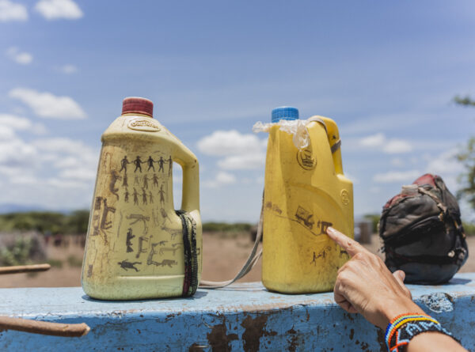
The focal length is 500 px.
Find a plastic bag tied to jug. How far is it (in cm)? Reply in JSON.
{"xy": [289, 129], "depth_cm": 80.0}
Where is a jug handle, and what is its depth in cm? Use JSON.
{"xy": [188, 179], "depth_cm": 80.7}
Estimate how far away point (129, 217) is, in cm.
72.1
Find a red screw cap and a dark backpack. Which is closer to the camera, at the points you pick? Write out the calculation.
Red screw cap: pixel (138, 106), depth ≈ 77.4 cm
Dark backpack: pixel (423, 232), depth ≈ 86.9 cm
Depths: 77.4 < 86.9
Closer to the camera: red screw cap
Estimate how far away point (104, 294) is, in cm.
70.9
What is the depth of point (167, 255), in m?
0.73
